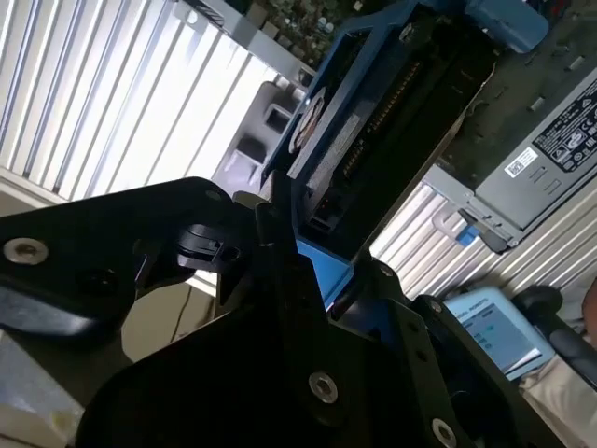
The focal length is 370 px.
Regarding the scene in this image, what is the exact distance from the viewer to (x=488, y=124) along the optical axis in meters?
0.356

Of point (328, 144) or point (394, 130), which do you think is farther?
point (328, 144)

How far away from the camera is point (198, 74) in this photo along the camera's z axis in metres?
0.436

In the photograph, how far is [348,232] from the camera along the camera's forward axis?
0.130 metres

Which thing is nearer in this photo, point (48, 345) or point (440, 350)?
point (48, 345)

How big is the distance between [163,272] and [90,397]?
4.1 centimetres

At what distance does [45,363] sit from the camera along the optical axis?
0.060 meters

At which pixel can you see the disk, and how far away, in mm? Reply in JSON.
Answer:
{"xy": [373, 132], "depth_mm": 122}

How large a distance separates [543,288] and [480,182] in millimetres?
372

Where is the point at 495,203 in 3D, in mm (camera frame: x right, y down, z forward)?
(176, -17, 326)

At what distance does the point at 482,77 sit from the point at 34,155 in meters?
0.555

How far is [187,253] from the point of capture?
3.98 inches

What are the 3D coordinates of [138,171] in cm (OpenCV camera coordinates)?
(-21.4, -7.0, 49.4)

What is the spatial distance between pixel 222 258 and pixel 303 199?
1.83 inches

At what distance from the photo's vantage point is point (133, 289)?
0.071 metres

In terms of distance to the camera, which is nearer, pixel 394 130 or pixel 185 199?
pixel 185 199

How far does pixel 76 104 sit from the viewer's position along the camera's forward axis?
45.4cm

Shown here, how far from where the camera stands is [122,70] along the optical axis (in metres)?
0.435
